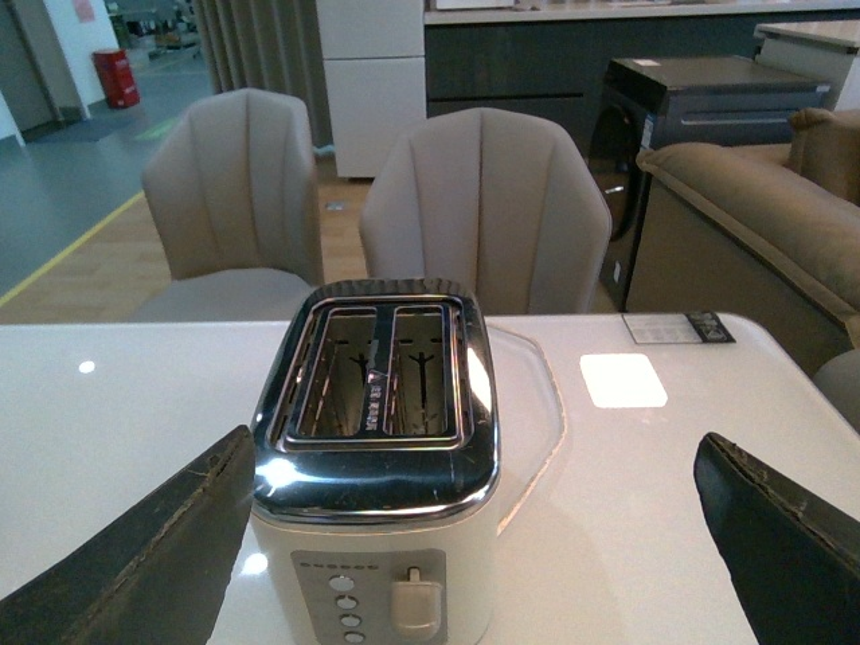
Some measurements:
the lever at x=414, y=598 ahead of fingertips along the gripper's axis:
102 mm.
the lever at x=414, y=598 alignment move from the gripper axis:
17 mm to the left / 203 mm down.
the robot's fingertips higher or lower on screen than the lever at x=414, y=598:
Higher.
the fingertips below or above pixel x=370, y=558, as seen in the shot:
Above.
